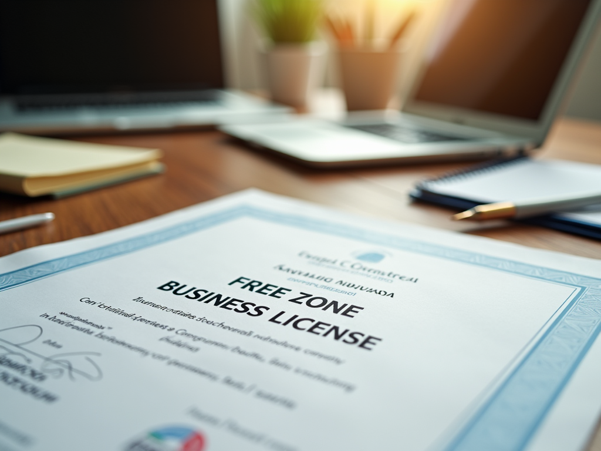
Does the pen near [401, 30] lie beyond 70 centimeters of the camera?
yep
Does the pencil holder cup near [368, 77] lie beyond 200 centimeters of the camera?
nope
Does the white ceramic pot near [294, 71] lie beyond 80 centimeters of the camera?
yep
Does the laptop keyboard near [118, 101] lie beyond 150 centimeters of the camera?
nope
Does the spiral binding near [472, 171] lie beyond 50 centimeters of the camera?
yep
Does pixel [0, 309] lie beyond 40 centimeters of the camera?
yep
